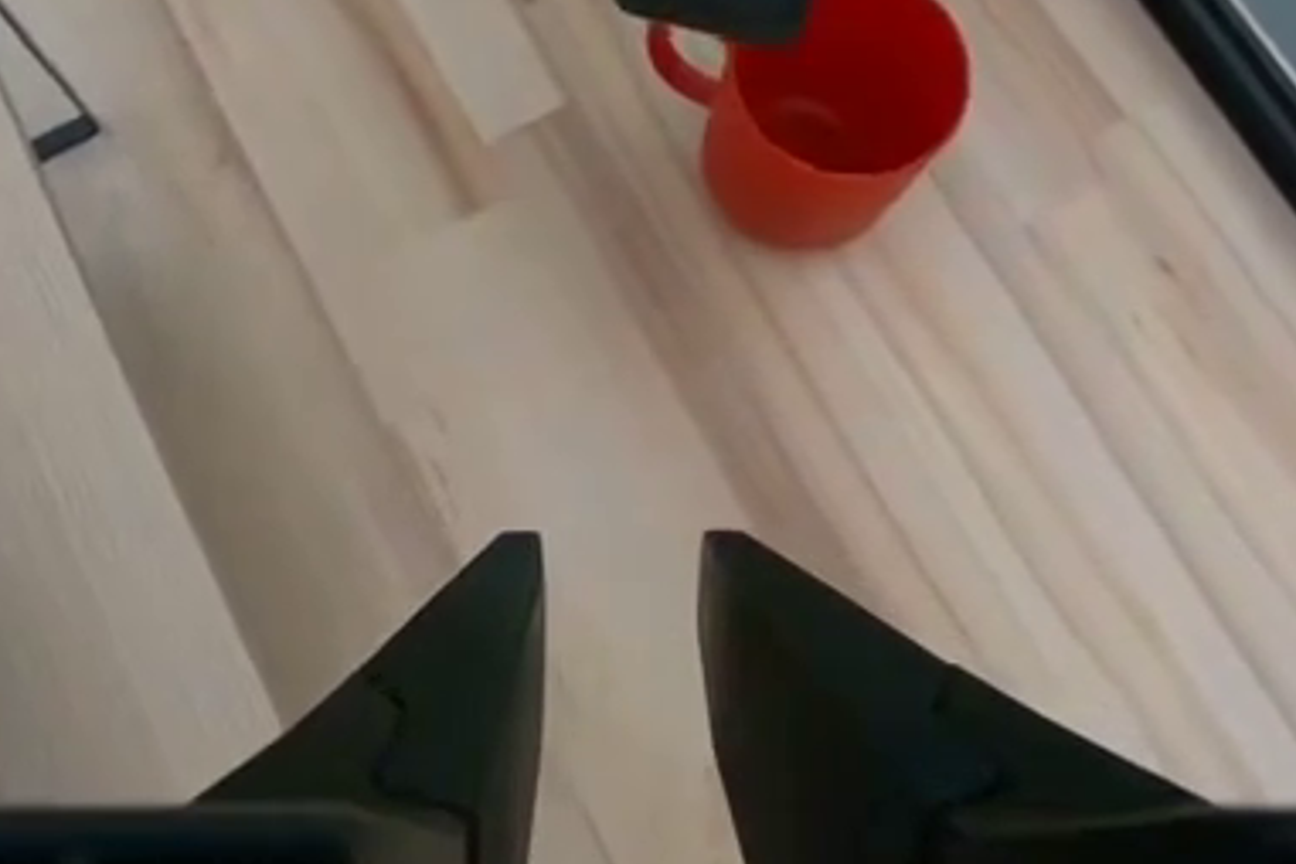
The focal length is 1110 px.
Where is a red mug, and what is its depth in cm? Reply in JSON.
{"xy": [838, 103], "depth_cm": 45.8}
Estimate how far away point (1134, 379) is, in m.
0.464
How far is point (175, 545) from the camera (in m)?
0.298
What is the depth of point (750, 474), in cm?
45.2
